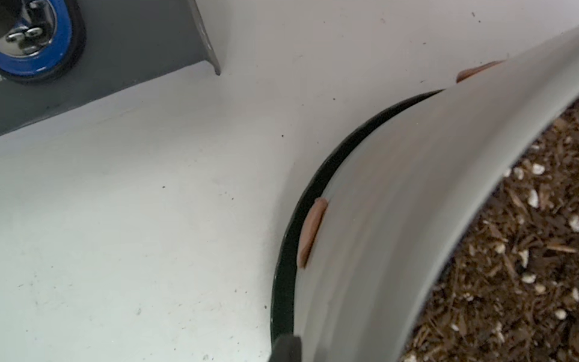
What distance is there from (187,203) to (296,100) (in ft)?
0.27

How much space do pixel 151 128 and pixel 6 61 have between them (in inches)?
2.77

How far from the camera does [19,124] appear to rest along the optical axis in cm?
18.9

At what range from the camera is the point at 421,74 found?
0.746ft

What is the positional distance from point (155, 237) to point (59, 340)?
0.226 ft

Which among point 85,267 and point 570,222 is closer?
point 570,222

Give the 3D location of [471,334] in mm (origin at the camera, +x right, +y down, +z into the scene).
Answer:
(59, 45, 132)

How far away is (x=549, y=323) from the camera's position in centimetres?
13.3

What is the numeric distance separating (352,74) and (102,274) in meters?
0.17

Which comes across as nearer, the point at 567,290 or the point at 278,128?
the point at 567,290

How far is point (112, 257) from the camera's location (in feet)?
0.77

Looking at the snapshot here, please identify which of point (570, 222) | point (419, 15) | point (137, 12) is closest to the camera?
point (570, 222)

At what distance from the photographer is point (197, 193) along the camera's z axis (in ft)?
0.76

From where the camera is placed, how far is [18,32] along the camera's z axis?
175 millimetres

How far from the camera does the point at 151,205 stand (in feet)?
0.76

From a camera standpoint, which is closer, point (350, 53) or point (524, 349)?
point (524, 349)

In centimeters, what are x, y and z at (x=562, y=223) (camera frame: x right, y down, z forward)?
(8.9, 1.3, 12.6)

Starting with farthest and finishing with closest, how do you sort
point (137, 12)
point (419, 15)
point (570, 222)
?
point (419, 15) → point (137, 12) → point (570, 222)

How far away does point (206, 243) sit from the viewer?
0.765 feet

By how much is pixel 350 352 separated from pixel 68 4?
18.4 cm

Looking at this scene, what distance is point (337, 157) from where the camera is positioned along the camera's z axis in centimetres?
22.9

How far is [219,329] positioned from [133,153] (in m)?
0.10

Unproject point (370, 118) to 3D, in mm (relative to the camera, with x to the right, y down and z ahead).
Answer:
(47, -35, 229)
